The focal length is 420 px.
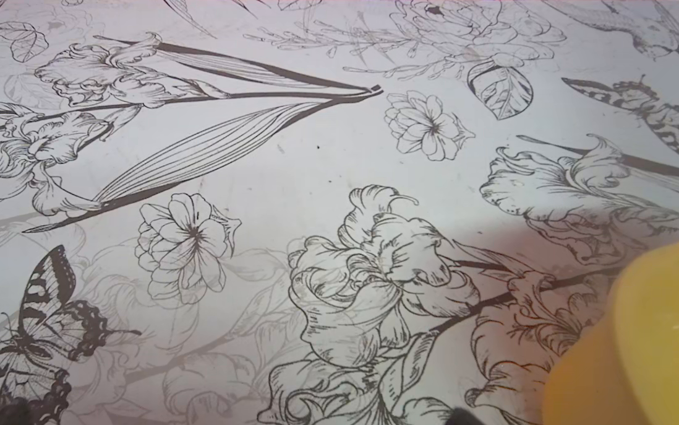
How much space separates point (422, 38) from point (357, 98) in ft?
0.333

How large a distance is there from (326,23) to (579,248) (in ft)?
0.793

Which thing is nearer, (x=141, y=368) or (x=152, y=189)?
(x=141, y=368)

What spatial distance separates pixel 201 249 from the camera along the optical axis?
0.684ft

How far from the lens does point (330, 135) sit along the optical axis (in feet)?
0.906

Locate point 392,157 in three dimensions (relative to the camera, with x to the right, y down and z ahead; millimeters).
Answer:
(30, -33, 272)

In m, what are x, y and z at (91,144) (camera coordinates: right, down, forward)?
(-0.158, -0.041, 0.237)

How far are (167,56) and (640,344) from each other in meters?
0.311

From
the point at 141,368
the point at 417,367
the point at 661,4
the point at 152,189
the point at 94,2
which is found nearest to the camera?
the point at 141,368

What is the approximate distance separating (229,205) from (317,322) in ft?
0.255

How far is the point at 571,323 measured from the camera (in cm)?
22.6

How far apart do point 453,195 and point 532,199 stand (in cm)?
4.5

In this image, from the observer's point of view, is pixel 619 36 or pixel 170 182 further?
pixel 619 36

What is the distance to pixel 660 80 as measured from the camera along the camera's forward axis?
37.0 cm

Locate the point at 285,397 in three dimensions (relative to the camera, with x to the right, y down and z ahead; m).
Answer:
(-0.024, 0.073, 0.178)

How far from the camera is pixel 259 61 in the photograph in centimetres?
31.5

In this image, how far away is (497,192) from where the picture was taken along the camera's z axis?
0.881 feet

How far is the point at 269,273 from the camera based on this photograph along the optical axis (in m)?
0.209

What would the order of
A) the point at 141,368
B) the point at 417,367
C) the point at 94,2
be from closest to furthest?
1. the point at 141,368
2. the point at 417,367
3. the point at 94,2

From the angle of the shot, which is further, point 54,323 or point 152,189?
point 152,189

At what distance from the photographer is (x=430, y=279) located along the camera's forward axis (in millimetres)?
224

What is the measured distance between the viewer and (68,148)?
23.1cm

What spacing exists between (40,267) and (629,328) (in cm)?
23.9
